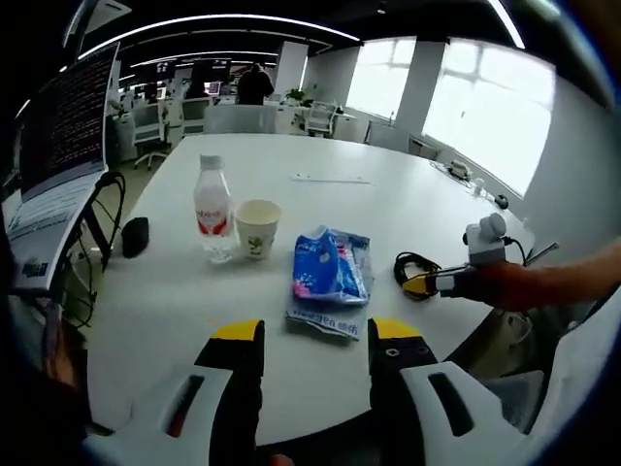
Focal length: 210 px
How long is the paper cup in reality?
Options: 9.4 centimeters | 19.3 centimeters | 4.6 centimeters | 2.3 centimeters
9.4 centimeters

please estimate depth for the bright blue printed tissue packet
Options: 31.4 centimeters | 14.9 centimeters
31.4 centimeters

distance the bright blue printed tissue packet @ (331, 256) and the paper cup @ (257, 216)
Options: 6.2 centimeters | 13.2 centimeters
13.2 centimeters

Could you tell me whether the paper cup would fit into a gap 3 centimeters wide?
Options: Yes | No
No

